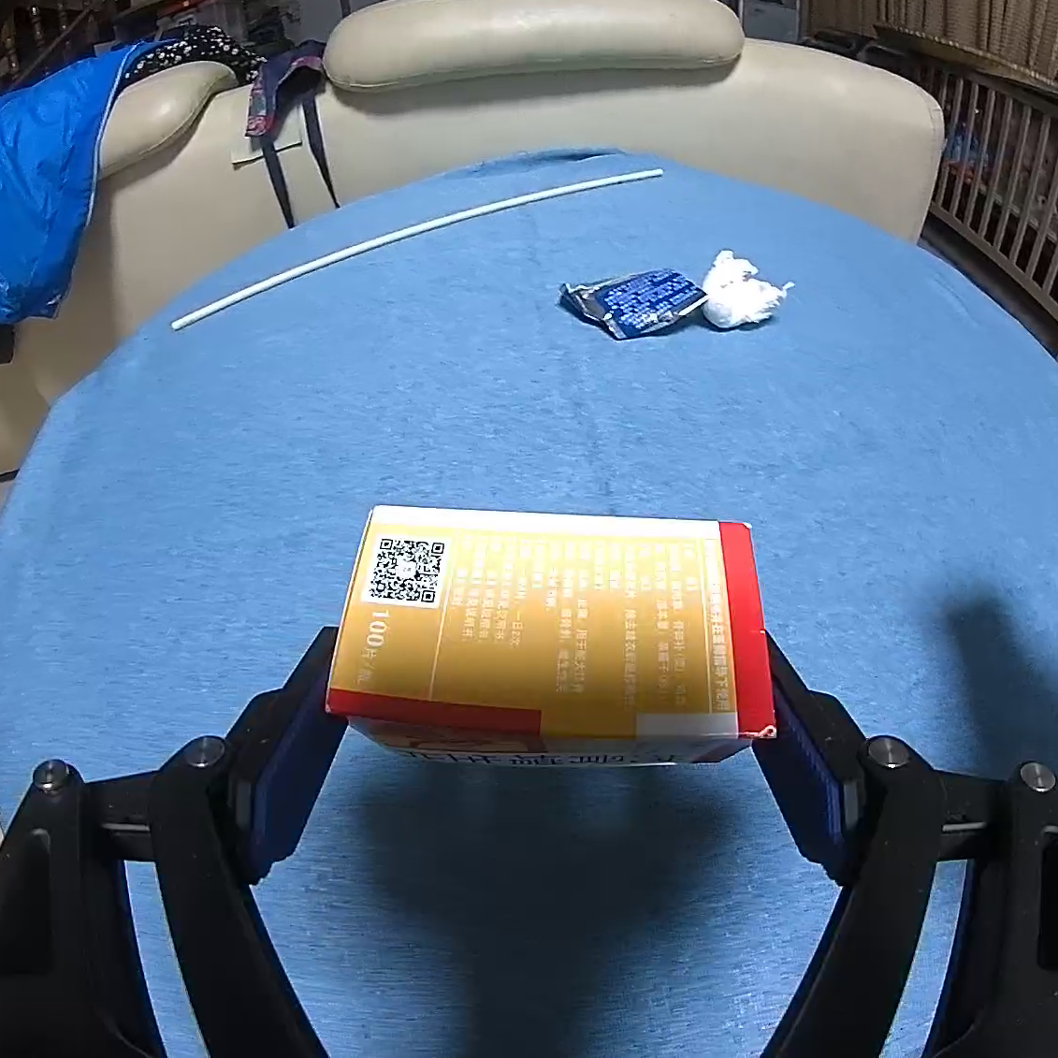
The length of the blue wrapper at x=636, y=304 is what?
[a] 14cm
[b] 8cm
b
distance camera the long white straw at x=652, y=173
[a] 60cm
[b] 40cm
a
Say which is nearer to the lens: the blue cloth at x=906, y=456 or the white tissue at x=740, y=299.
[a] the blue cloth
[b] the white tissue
a
